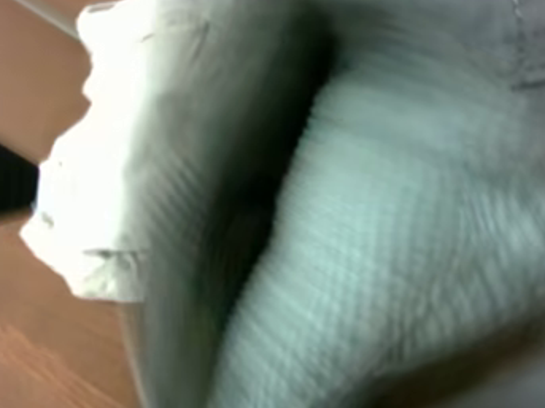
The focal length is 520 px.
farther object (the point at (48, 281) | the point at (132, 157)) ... the point at (48, 281)
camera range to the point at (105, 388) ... 399mm
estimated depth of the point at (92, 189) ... 427mm
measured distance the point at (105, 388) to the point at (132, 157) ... 184mm
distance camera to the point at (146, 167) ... 374mm
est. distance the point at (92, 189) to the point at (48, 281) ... 165mm
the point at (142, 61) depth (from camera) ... 400mm
